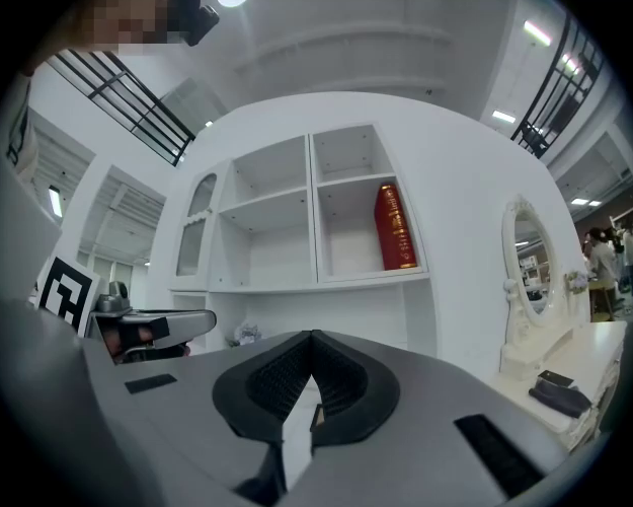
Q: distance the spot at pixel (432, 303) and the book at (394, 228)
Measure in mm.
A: 222
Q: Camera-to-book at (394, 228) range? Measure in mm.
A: 400
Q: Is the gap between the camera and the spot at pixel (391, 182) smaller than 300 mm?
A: Nope
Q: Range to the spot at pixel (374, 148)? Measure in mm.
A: 571
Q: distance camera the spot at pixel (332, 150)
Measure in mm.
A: 634
